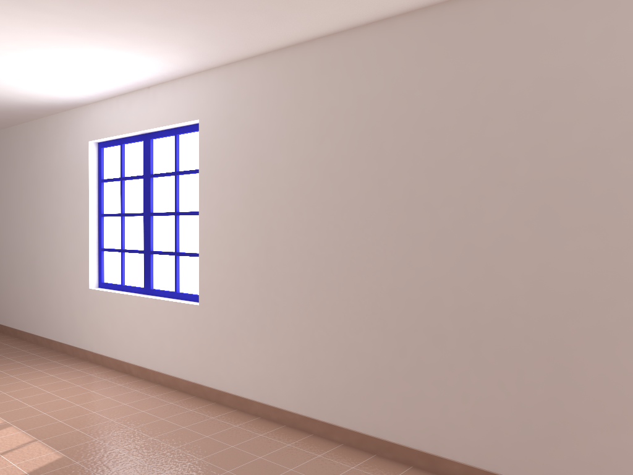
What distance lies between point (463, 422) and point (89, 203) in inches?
161

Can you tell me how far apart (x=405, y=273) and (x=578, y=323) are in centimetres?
91

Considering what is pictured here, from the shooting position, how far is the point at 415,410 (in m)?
3.02

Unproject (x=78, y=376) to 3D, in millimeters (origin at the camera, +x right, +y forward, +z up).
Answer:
(-2092, 4812, -1218)

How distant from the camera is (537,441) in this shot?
2.59 meters

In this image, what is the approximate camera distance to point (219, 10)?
300cm

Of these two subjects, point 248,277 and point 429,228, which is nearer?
point 429,228

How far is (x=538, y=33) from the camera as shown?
2.57 meters

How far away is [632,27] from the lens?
232 centimetres

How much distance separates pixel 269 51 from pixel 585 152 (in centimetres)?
214

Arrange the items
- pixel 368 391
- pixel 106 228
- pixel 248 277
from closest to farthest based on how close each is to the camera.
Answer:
pixel 368 391 < pixel 248 277 < pixel 106 228

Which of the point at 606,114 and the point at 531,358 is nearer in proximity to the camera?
the point at 606,114

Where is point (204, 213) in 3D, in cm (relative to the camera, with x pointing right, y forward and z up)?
(-85, 418, 18)

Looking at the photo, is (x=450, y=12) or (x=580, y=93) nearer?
(x=580, y=93)

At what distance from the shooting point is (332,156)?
11.1ft

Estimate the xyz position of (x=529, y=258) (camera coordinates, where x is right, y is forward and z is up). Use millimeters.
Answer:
(1013, 2607, -101)

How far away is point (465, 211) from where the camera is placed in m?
2.81

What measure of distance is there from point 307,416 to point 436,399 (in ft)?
3.14

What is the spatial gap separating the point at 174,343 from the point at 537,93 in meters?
3.27

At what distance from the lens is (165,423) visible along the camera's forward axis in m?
3.66

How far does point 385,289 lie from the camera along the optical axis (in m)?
3.14

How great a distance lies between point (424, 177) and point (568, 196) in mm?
748

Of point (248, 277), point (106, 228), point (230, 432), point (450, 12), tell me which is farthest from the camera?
point (106, 228)
